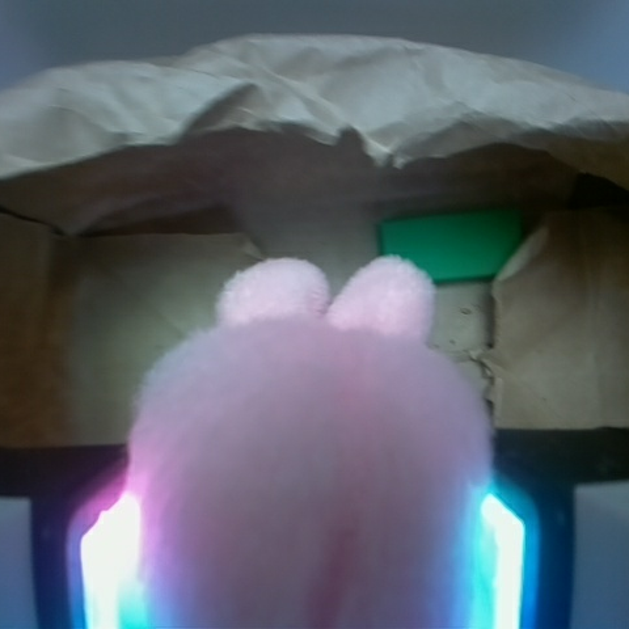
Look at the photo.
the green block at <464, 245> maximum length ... 2.7 in
